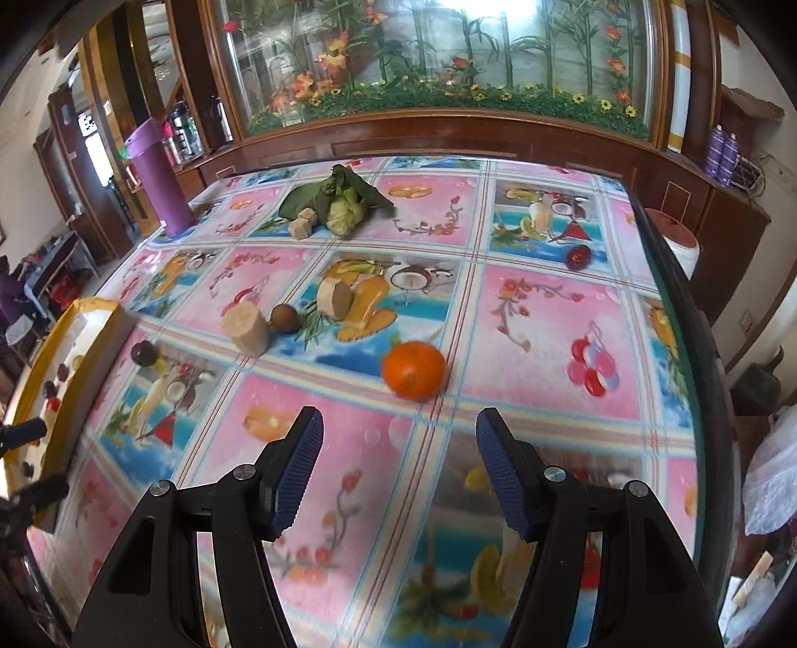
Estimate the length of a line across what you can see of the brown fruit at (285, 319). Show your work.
Real size ≈ 2.3 cm
Opposite edges: (270, 316), (301, 322)
Size in the image = √((301 − 270)² + (322 − 316)²) = 32 px
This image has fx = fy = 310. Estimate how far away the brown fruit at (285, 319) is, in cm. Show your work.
Depth = focal length × real size / size in the image = 310 × 2.3 / 32 = 22.3 cm
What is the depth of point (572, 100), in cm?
70.5
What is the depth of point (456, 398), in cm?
17.3
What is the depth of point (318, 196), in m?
0.291
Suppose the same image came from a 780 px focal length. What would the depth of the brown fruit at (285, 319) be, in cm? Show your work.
Depth = focal length × real size / size in the image = 780 × 2.3 / 32 = 56.1 cm
